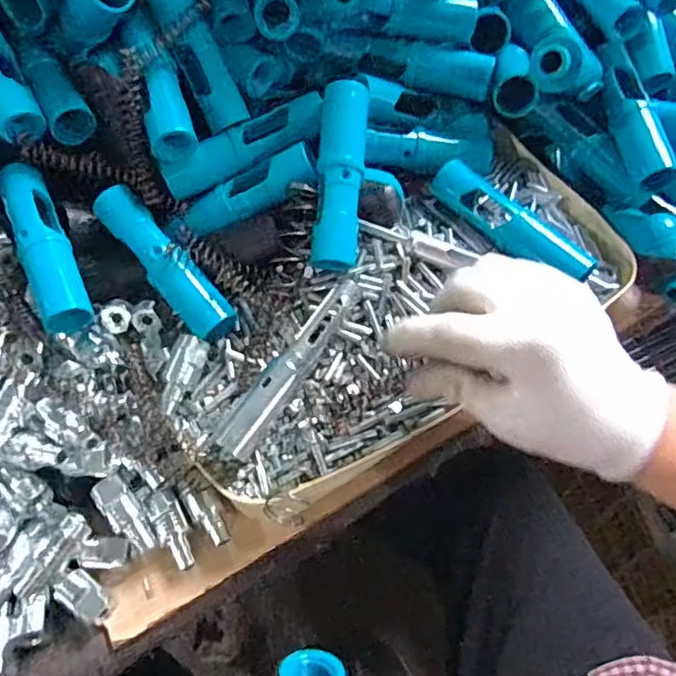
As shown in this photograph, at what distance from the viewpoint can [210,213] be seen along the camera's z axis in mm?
413

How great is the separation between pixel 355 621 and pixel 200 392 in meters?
0.669

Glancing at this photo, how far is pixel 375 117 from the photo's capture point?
0.433 m

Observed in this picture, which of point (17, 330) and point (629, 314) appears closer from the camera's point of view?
point (17, 330)

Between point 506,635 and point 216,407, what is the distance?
0.322 meters

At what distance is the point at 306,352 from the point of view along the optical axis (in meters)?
0.365

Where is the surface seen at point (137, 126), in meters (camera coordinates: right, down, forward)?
(-0.133, -0.141, 0.400)

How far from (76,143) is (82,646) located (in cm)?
32.6

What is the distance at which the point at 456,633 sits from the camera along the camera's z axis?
0.559 metres

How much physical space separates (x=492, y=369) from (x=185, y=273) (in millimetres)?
211

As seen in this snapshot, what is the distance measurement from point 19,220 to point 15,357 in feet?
0.294

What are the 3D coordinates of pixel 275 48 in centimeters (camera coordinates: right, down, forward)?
(-4.6, -21.4, 44.4)

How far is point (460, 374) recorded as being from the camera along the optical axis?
305 mm

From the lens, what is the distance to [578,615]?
508 mm

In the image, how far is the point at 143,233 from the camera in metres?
0.399

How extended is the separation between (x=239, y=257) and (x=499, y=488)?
33.1cm

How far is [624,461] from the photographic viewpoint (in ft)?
0.969

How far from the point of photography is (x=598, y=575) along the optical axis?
1.772 feet

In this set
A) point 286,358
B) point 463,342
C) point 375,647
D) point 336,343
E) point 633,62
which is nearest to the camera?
point 463,342

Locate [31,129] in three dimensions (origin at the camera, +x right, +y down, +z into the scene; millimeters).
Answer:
(-204, -138, 400)

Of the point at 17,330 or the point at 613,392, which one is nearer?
the point at 613,392

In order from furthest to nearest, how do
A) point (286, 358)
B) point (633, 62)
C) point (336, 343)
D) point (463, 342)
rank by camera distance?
point (633, 62) > point (336, 343) > point (286, 358) > point (463, 342)

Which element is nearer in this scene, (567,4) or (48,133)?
(48,133)
